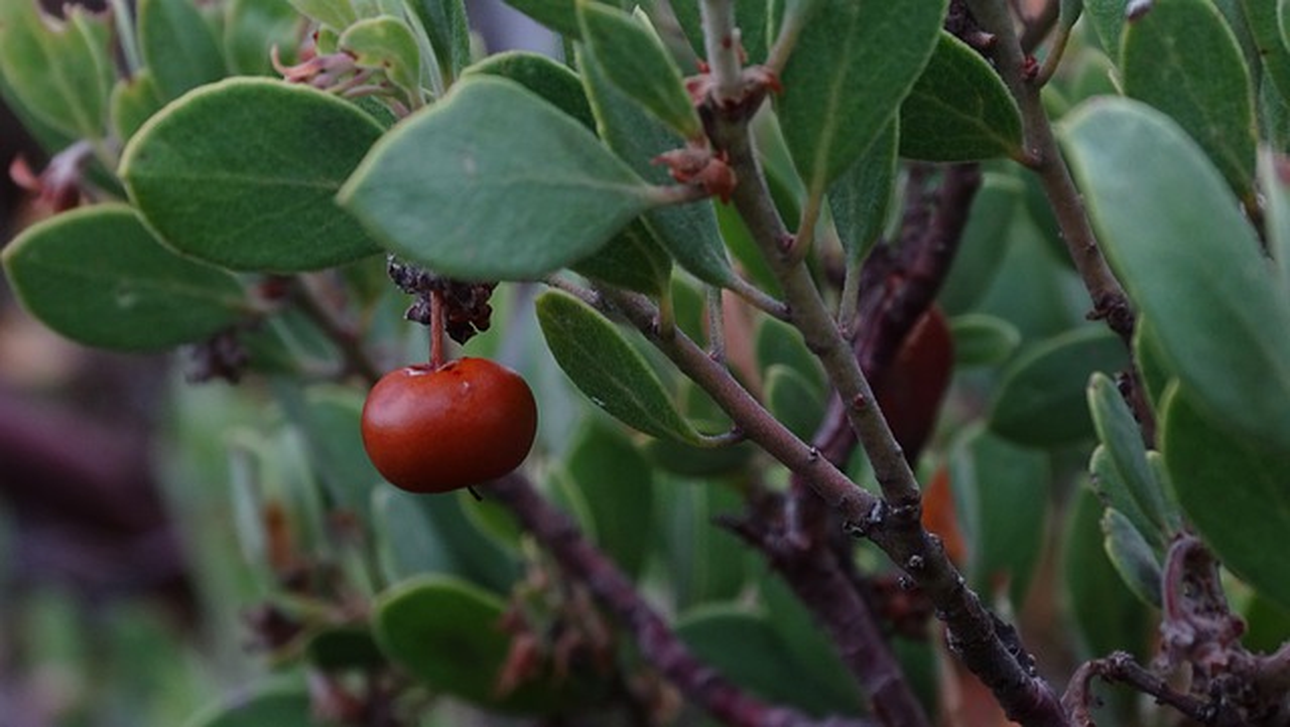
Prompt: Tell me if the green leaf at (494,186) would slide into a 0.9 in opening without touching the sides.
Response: Yep

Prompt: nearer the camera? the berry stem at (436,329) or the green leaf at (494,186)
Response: green leaf

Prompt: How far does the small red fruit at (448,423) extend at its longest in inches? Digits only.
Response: 0.4

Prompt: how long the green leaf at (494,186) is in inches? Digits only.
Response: 0.6

